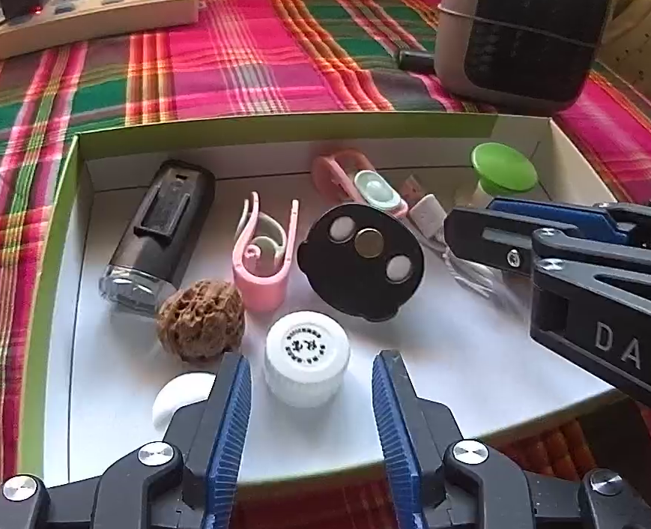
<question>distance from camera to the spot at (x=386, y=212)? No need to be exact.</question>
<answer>17 cm</answer>
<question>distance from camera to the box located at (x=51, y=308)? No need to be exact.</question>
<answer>13 cm</answer>
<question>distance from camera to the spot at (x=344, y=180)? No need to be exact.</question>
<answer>19 cm</answer>
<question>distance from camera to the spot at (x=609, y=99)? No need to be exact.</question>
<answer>35 cm</answer>
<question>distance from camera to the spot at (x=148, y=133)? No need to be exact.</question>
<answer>18 cm</answer>
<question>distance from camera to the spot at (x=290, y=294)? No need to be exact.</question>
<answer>18 cm</answer>
